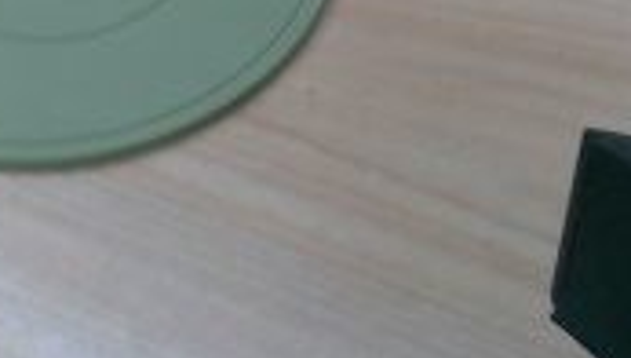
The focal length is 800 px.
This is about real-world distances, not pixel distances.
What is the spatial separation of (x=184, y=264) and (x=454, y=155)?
6.9cm

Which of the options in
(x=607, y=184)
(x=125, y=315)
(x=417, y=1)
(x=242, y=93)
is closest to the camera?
(x=607, y=184)

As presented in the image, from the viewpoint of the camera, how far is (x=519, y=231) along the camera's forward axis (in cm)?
19.0

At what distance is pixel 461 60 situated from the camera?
214 millimetres

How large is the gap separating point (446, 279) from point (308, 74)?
2.47 inches

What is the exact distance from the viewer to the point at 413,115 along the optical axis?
20.5cm

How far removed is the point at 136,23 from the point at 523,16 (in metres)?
0.103

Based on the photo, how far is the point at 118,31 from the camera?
216 mm

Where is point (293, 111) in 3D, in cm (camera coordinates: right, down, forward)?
(-0.6, -1.7, 20.4)

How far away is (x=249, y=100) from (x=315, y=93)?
0.055 ft

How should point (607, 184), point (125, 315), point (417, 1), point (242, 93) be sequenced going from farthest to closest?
point (417, 1) → point (242, 93) → point (125, 315) → point (607, 184)

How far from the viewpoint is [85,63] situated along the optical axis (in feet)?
0.688

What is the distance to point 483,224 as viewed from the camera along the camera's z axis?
0.190 metres

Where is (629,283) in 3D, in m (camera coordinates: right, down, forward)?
(0.031, 0.010, 0.092)

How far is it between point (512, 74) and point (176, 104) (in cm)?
8.4

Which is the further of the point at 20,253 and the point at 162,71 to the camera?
the point at 162,71

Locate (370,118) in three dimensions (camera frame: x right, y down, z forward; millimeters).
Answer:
(13, -15, 204)

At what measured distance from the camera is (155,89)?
205mm

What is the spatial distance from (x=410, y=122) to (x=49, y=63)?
97 mm

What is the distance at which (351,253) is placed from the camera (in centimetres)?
18.5

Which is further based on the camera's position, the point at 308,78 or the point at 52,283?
the point at 308,78

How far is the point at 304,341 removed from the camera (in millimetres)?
174

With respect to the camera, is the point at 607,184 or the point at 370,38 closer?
the point at 607,184
